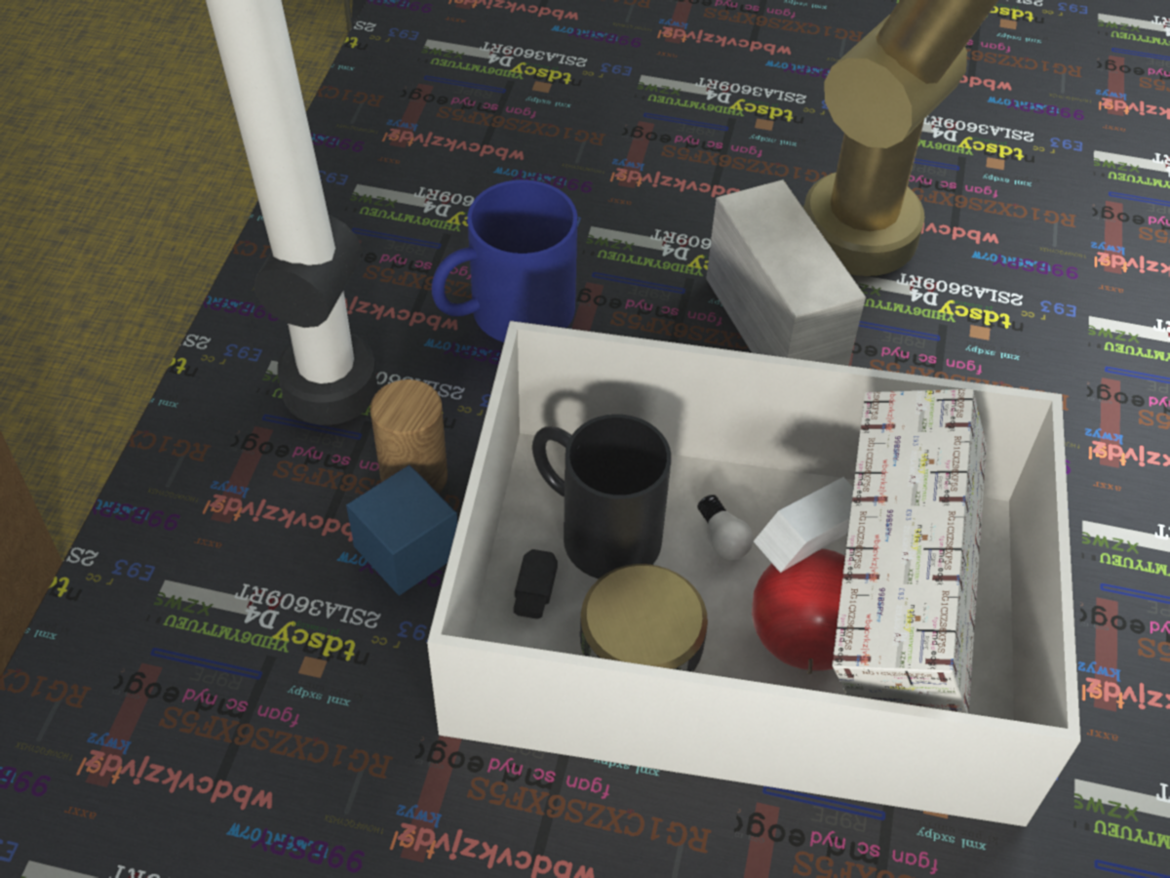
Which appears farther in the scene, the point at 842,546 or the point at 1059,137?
the point at 1059,137

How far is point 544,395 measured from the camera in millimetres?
1074

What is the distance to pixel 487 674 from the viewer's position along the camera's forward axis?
0.887 metres

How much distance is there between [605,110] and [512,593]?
0.527 meters

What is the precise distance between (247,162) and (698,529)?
1842 millimetres

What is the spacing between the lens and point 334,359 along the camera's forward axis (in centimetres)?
108.3

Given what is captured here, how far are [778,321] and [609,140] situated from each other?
1.021ft

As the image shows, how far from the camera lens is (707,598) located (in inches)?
40.47

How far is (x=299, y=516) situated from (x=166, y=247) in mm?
1604

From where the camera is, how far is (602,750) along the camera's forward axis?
94.3 centimetres

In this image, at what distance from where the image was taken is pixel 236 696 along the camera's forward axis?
3.205 ft

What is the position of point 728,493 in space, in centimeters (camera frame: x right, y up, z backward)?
(10.6, -4.0, -108.4)

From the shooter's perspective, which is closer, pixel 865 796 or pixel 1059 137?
pixel 865 796

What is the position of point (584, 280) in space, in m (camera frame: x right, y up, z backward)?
(0.000, 0.131, -1.218)

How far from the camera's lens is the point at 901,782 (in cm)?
91.3

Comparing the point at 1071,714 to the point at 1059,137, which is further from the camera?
the point at 1059,137

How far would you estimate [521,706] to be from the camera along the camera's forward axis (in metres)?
0.913
